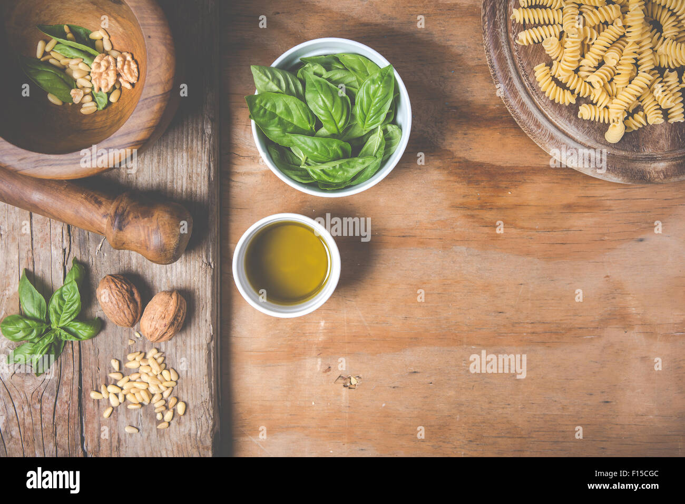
The distance separating the pile of pine nuts at (143,387) and the small white bowl at (399,120) is roughly 28.9 cm.
The depth of the walnut in shell at (163,316) is 37.7 cm.
The real-world width of the pile of pine nuts at (143,387) is close to 7.5 cm.
The physical width of the small white bowl at (399,120) comes out to 11.5 cm.
Between the golden olive oil at (287,263) and the bowl of basil leaves at (330,116), the distance is 11.9 cm.
The bowl of basil leaves at (330,116) has a width of 11.6 cm.
